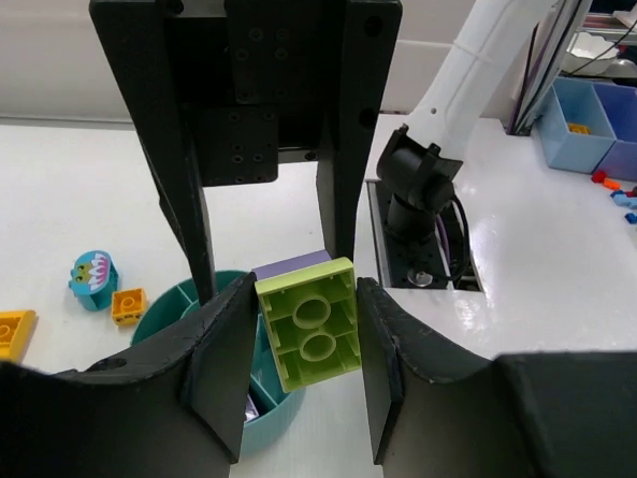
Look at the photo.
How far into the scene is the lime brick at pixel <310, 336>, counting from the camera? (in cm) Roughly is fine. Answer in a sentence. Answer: From the lens, the lime brick at pixel <310, 336> is about 15 centimetres away.
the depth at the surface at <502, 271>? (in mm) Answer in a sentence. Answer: The surface at <502, 271> has a depth from the camera of 541 millimetres.
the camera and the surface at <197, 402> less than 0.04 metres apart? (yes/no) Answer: No.
